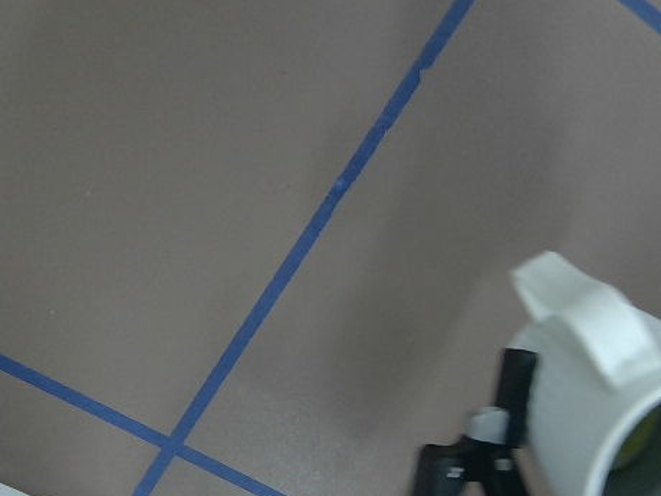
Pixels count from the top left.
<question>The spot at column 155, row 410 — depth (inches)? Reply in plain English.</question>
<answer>The range from the camera to the spot at column 155, row 410 is 17.5 in.</answer>
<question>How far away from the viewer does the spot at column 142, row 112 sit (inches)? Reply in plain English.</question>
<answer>In this image, the depth of the spot at column 142, row 112 is roughly 15.6 in.</answer>
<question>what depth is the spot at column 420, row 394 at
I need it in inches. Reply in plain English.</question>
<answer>The spot at column 420, row 394 has a depth from the camera of 17.7 in.</answer>
